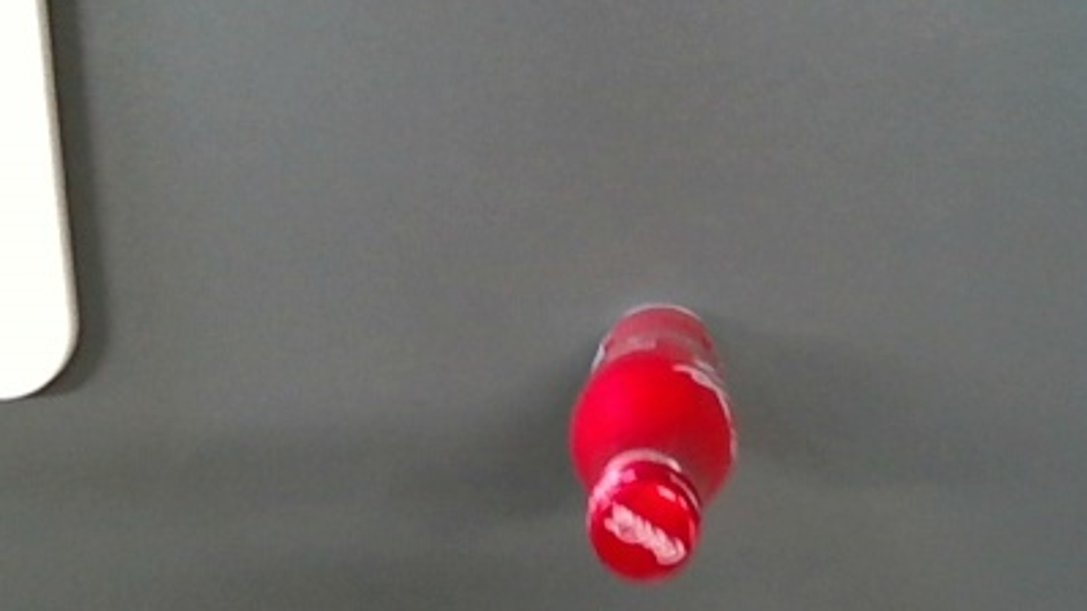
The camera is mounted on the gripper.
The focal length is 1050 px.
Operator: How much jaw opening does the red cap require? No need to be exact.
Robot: around 1 in
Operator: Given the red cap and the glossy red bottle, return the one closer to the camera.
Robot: the red cap
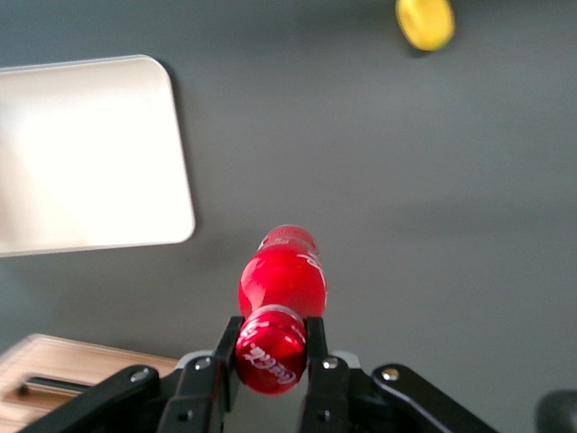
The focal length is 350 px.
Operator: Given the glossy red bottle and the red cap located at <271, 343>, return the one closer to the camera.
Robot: the red cap
